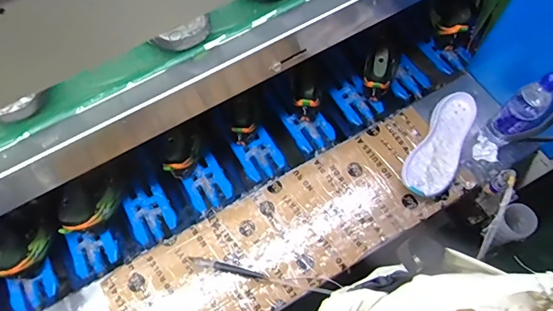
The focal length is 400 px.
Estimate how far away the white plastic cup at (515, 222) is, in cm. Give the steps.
Edge pixels: (492, 245), (534, 212)
Real size across the line of sight ≈ 12.6 cm
Size in the image = √((534 − 492)² + (245 − 212)²) = 53 px
Depth = focal length × real size / size in the image = 400 × 12.6 / 53 = 95.1 cm
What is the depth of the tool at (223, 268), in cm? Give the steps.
Edge pixels: (188, 259), (268, 278)
Real size across the line of sight ≈ 16.6 cm
Size in the image = √((268 − 188)² + (278 − 259)²) = 82 px
Depth = focal length × real size / size in the image = 400 × 16.6 / 82 = 81.0 cm
